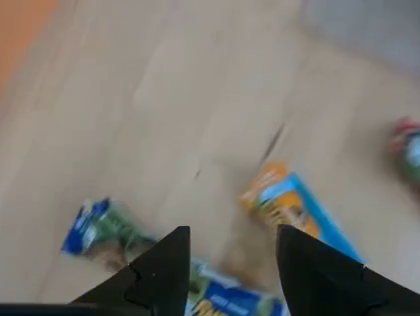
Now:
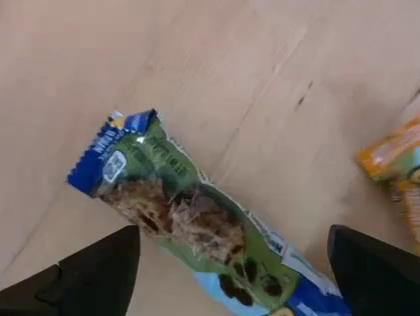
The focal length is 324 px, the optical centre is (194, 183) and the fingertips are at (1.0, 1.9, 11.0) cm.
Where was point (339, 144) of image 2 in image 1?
[225, 194]
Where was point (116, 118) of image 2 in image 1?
[86, 205]
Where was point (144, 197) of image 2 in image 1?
[109, 250]
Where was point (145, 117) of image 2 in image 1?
[103, 203]
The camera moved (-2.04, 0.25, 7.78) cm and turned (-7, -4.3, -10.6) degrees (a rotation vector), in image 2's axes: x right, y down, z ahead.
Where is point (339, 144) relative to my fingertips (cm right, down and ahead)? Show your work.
In image 1: (225, 194)
Lens distortion: small
Without the rotation = (225, 194) rotated by (7, 4.3, 10.6) degrees = (251, 162)
Shift in x = 251 - 339 = -88 px
Pixels from centre = 251 - 194 = 57 px
Depth = (focal length × move right - pixels from centre × move ahead) / shift = (324 × (-2.04) - 57 × 7.78) / (-88) = (-660.96 - 443.46) / (-88) = -1104.42 / (-88) = 12.6 cm
Right of the camera = (x - centre x) × depth / focal length = (339 - 194) × 12.6 / 324 = 5.6 cm
Down from the camera = (y - centre y) × depth / focal length = (144 - 183) × 12.6 / 324 = -1.5 cm
Offset = (right, down, depth) - fingertips = (5.6, -1.5, 12.6) - (1.0, 1.9, 11.0) = (4.6, -3.4, 1.6) cm
Between the fingers? no
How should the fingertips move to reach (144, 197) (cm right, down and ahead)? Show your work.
In image 1: (109, 250)
Lens distortion: small, but there's too little parallax to triangulate reliably
Depth by eye ≈ 10.3 cm
Right of the camera = (x - centre x) × depth / focal length = (144 - 194) × 10.3 / 324 = -1.6 cm
Down from the camera = (y - centre y) × depth / focal length = (197 - 183) × 10.3 / 324 = 0.4 cm
Offset = (right, down, depth) - fingertips = (-1.6, 0.4, 10.3) - (1.0, 1.9, 11.0) = (-2.6, -1.5, -0.7) cm
Between the fingers? maybe
